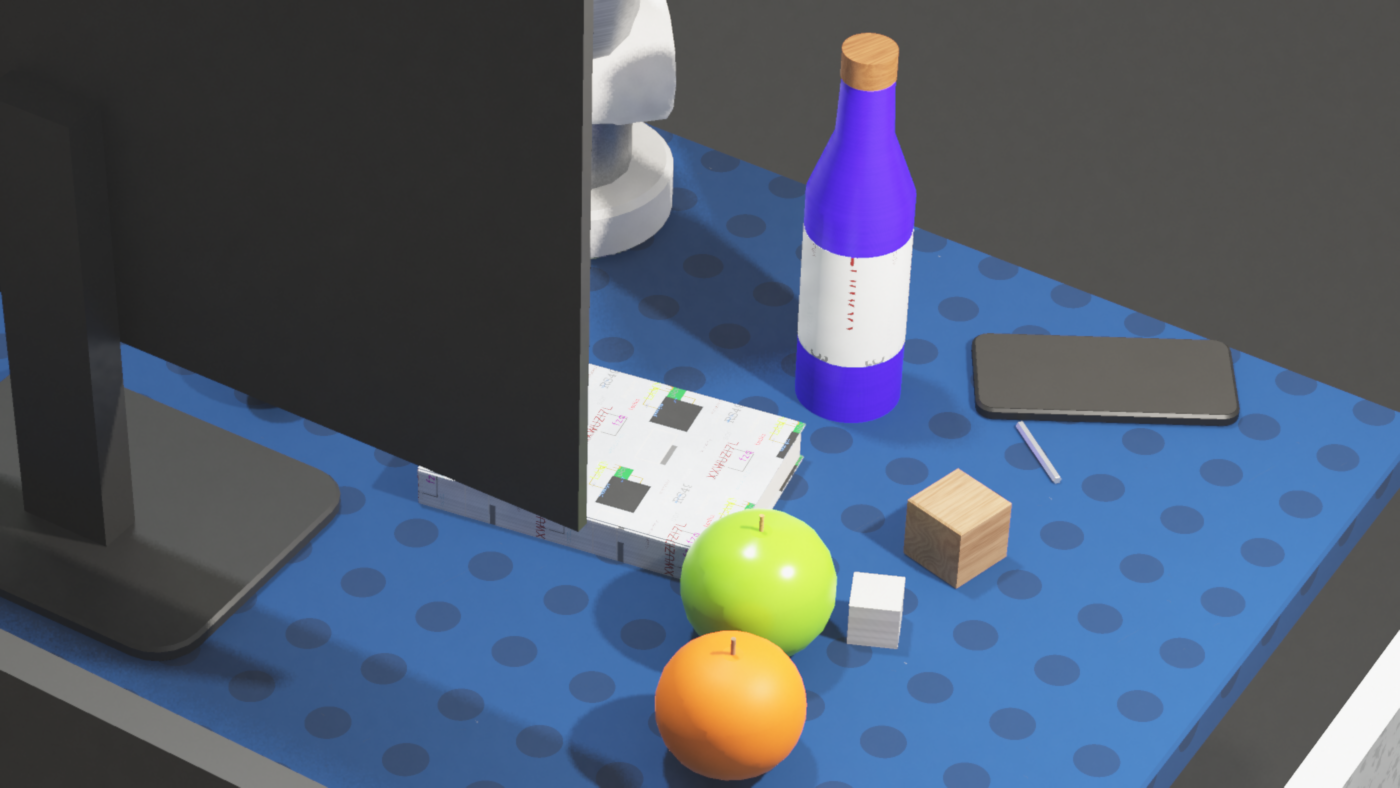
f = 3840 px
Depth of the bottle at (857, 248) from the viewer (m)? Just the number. 2.08
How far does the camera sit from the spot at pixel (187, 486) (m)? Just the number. 2.08
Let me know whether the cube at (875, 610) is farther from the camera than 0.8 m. Yes.
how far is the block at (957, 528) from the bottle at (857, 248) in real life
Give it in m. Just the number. 0.17
